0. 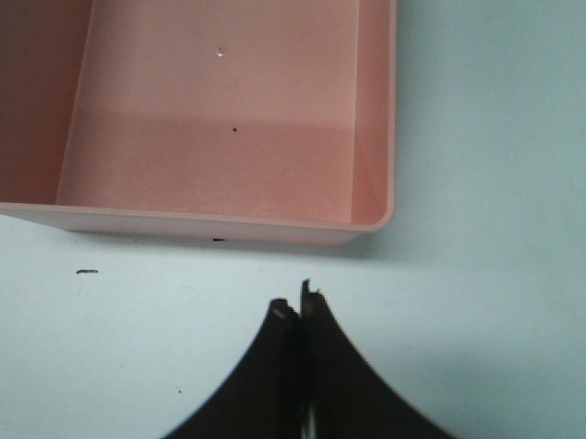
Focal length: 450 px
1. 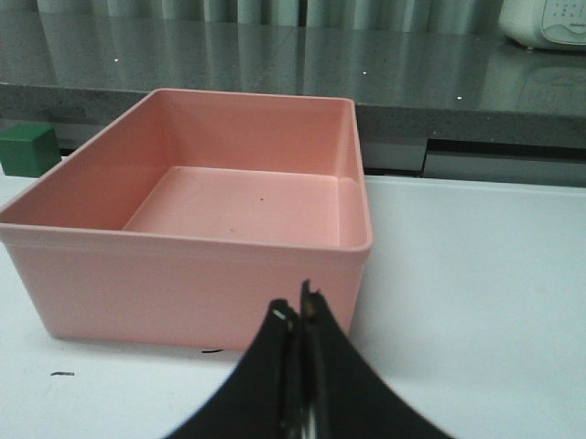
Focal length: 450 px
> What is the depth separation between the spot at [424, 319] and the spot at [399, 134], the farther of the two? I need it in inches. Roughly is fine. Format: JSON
{"result_in": 8}
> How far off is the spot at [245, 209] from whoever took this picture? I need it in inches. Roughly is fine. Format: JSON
{"result_in": 20}
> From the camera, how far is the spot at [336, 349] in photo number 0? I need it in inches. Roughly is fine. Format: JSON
{"result_in": 3}
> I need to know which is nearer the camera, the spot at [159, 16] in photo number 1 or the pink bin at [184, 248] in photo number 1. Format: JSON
{"result": "pink bin at [184, 248] in photo number 1"}
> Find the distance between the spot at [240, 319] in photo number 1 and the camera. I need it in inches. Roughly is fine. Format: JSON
{"result_in": 12}
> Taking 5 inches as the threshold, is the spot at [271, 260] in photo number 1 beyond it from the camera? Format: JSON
{"result": true}
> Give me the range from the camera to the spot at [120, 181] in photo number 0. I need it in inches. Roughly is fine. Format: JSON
{"result_in": 13}
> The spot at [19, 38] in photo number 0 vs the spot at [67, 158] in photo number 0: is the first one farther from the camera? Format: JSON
{"result": false}
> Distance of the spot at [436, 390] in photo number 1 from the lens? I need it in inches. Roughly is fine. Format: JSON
{"result_in": 12}
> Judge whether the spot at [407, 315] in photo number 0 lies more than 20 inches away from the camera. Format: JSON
{"result": false}
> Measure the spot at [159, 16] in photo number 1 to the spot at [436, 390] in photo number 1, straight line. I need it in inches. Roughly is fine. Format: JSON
{"result_in": 44}
